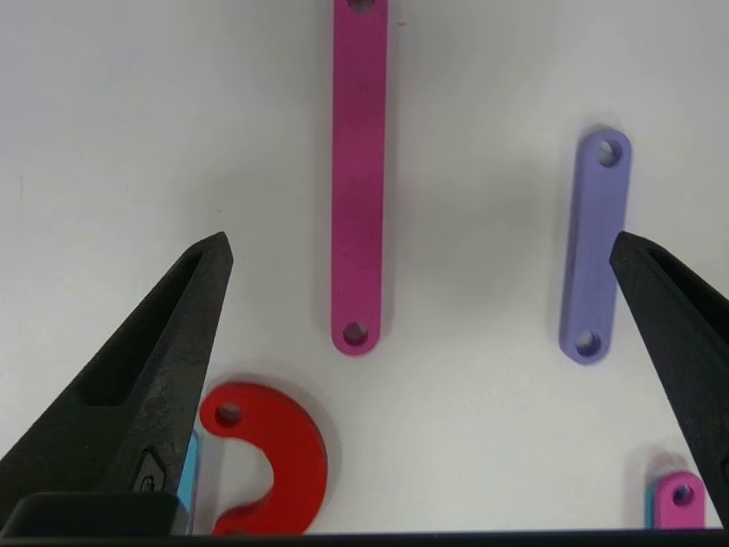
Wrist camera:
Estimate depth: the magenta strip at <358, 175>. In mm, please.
169 mm
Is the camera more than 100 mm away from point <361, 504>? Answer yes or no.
Yes
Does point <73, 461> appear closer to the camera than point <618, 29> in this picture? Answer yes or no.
Yes
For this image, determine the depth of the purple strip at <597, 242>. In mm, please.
177 mm
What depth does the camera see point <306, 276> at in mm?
183 mm
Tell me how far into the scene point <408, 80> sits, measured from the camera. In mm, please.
174 mm
